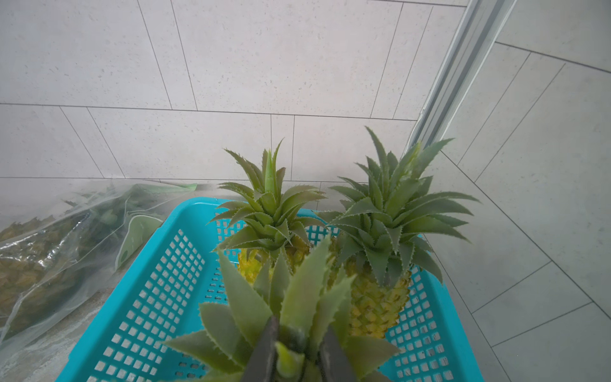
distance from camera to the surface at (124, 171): 38.4 centimetres
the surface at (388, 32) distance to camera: 28.3 centimetres
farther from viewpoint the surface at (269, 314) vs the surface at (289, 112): The surface at (289, 112)
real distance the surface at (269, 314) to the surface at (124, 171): 42.8 centimetres
